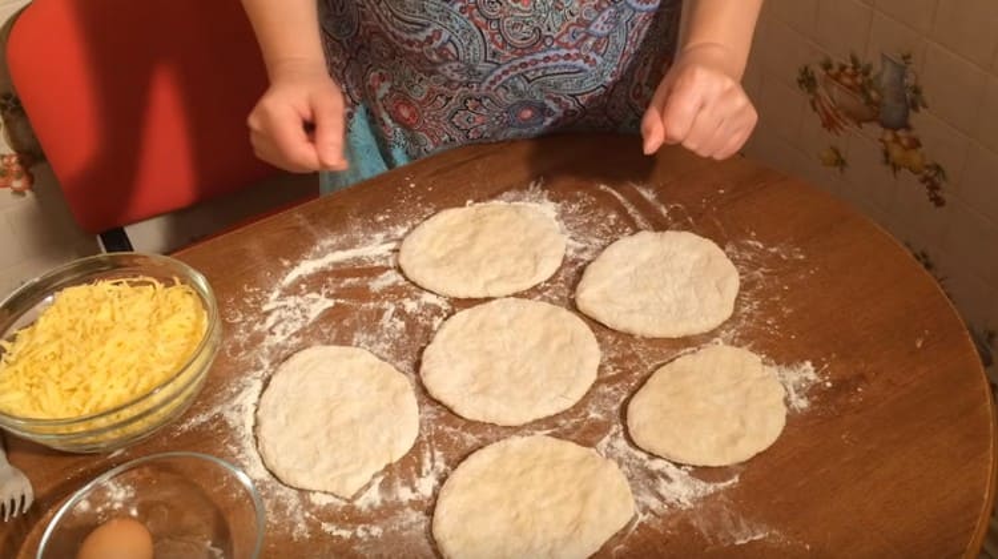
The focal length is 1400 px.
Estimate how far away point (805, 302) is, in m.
1.059
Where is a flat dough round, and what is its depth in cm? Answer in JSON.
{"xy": [511, 361], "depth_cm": 106.2}
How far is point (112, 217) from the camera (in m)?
1.449
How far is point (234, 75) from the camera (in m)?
1.420
